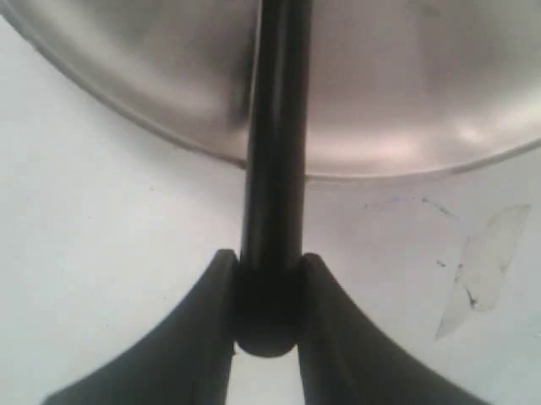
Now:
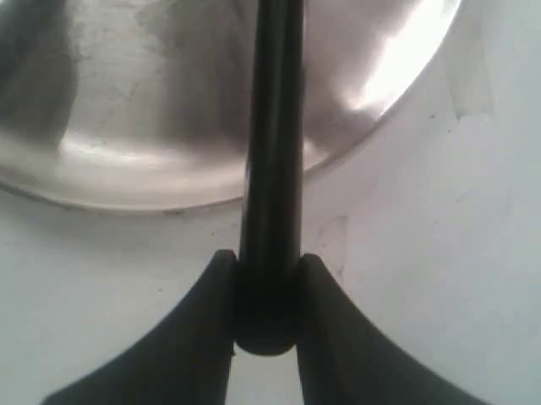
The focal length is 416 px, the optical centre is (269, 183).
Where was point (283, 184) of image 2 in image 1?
moved
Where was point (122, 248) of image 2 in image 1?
hidden
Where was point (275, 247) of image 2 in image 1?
moved
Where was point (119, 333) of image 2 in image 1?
hidden
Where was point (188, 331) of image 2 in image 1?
on the gripper
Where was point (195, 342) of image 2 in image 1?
on the gripper
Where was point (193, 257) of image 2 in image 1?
[348, 223]
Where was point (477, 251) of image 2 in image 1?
out of view
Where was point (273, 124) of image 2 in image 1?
moved
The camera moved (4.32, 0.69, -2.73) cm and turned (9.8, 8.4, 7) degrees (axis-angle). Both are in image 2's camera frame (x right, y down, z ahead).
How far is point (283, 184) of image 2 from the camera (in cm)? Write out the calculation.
Match in image 1: it moved, so can't triangulate
Estimated depth ≈ 11.5 cm
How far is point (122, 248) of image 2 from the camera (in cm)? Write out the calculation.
Match in image 1: hidden, so can't triangulate
Estimated depth ≈ 17.4 cm
